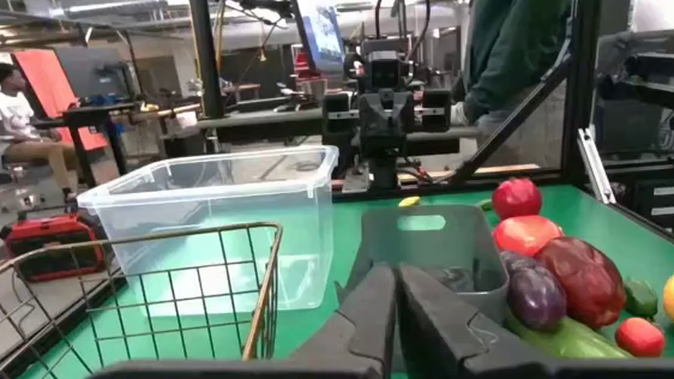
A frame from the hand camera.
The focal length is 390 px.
lateral correction for the purple eggplant at column 536, row 292:
Right by 0.12m.
hand lateral shift for the green cucumber at column 573, row 343:
Right by 0.14m.
the purple eggplant at column 536, row 292 ahead of fingertips along the gripper's pointing direction:
0.16m.
